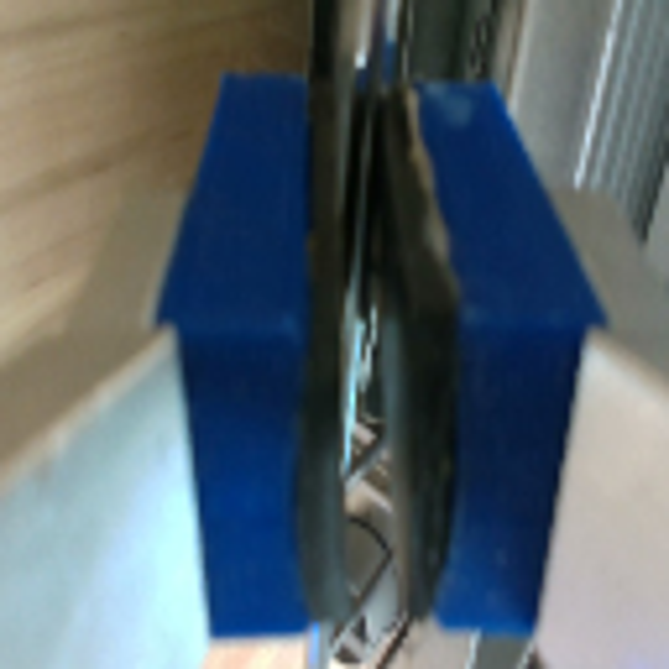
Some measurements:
> Report the depth value at point (x=384, y=530).
(1) 0.255 metres (2) 0.126 metres
(1)
